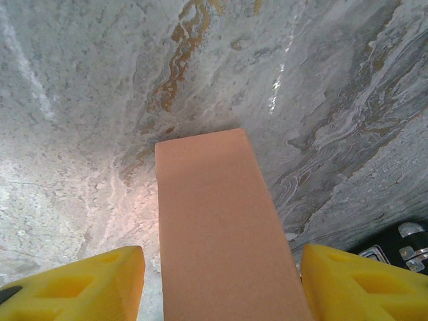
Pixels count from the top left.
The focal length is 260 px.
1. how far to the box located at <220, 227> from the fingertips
approximately 1.6 centimeters
